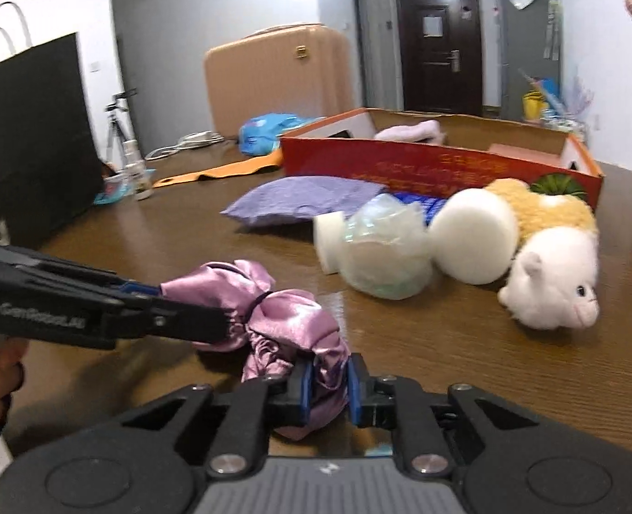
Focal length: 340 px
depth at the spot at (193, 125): 350 cm
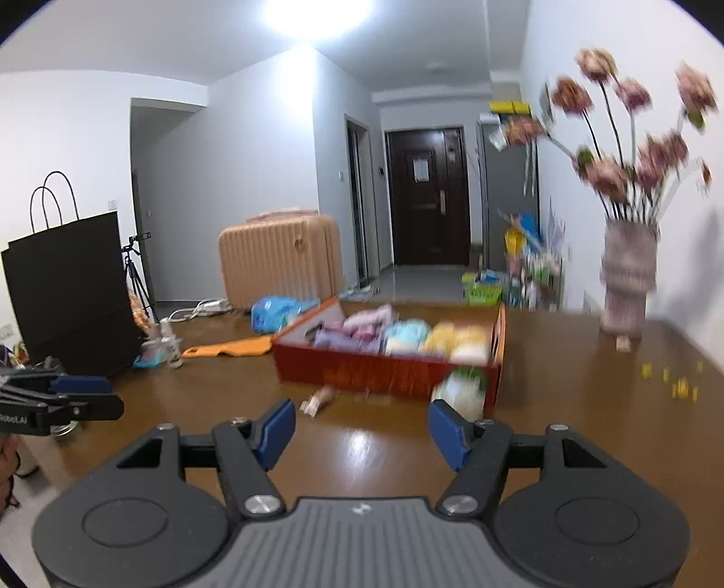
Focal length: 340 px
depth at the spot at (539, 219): 263 cm
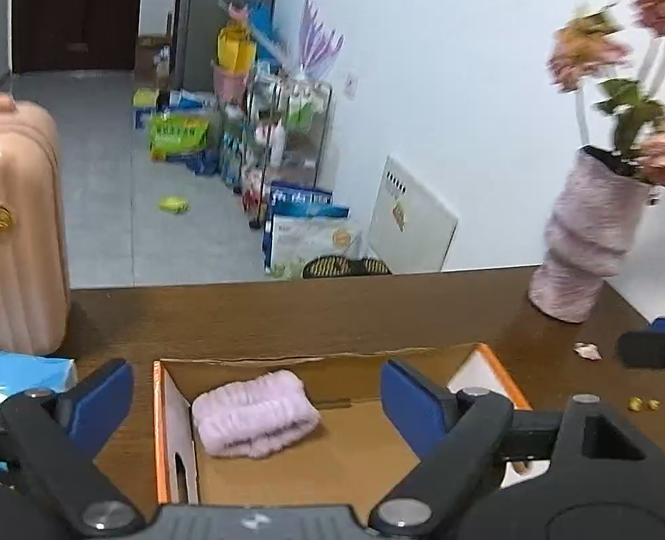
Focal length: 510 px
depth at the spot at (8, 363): 37 cm
